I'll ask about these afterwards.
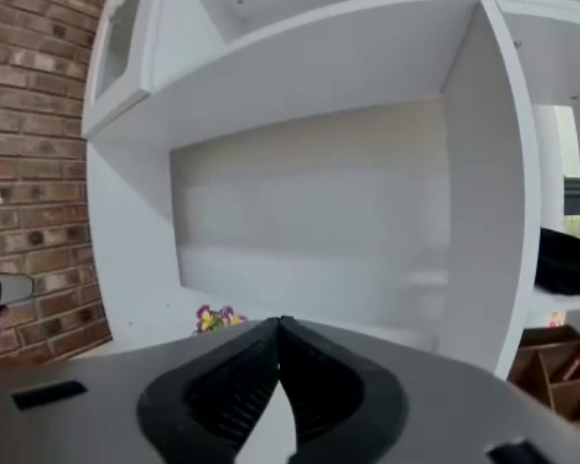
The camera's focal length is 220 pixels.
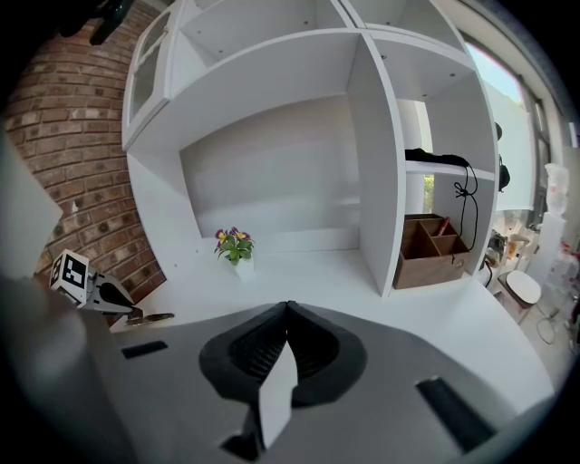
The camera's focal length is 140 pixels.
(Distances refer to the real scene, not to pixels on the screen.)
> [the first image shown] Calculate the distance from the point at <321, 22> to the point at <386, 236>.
Around 415 millimeters.
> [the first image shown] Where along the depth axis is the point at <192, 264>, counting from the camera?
Around 727 millimeters.
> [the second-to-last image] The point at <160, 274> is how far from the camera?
Around 573 millimeters.
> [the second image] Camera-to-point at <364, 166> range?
Around 292 millimeters.
